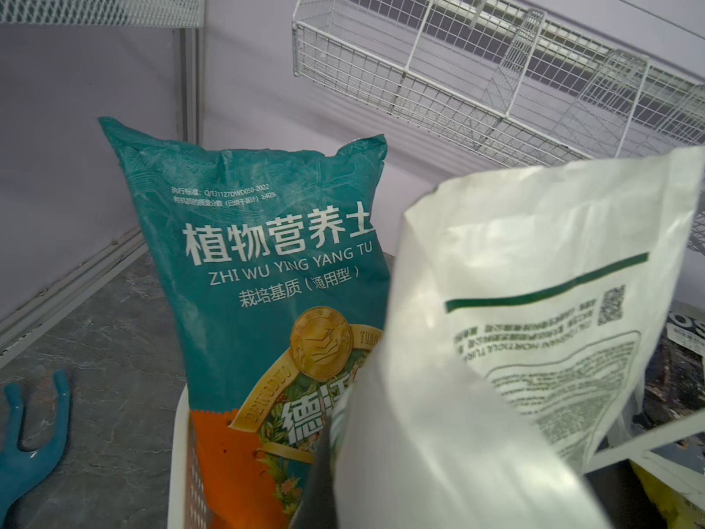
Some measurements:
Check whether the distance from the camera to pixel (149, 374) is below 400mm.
yep

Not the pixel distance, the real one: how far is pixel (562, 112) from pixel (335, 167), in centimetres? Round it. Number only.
38

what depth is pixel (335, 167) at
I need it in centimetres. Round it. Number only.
25

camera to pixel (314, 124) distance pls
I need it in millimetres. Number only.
506

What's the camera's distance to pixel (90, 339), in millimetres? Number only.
312

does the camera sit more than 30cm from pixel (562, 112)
yep

